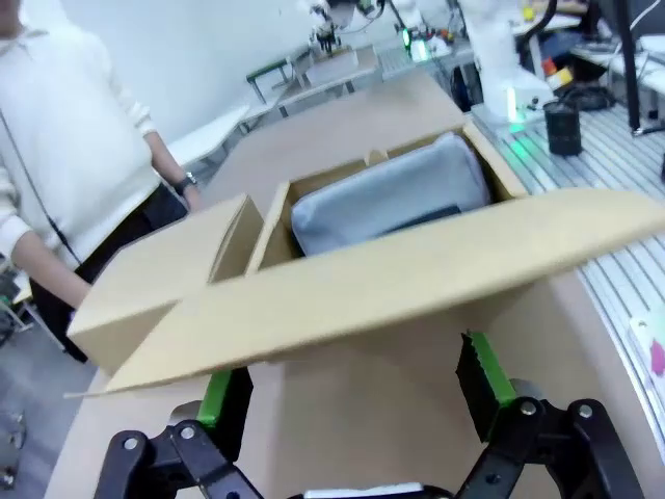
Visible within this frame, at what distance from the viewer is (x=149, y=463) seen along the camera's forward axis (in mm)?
85

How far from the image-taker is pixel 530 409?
0.089 m

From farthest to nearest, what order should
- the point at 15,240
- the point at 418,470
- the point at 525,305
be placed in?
1. the point at 15,240
2. the point at 525,305
3. the point at 418,470

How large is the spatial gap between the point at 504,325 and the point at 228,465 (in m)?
0.282

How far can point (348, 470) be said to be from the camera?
240mm

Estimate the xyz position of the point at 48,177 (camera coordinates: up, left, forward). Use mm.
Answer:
(170, 583, 635)

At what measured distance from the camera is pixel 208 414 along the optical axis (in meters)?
0.102

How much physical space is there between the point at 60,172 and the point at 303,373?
692 mm

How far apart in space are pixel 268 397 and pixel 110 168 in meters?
0.692

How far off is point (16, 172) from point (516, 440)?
0.884m

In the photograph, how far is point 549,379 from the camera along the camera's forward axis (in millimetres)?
239

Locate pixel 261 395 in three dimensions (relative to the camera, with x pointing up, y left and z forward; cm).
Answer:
(-12.9, 5.9, 33.5)

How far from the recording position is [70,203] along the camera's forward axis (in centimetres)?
67.9

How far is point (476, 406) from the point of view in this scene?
0.116 meters

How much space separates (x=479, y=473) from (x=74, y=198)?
85.9 cm

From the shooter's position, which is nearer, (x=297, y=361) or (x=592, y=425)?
(x=592, y=425)

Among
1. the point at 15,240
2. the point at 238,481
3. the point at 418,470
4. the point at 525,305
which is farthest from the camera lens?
the point at 15,240

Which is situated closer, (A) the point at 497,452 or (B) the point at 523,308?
(A) the point at 497,452

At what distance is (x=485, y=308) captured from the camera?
32.2cm

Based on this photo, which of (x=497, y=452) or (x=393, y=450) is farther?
(x=393, y=450)

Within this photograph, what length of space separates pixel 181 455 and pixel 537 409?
97mm

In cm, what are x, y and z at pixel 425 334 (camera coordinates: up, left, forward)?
(-6.9, -9.1, 32.6)

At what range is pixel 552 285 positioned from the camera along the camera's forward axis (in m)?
0.308
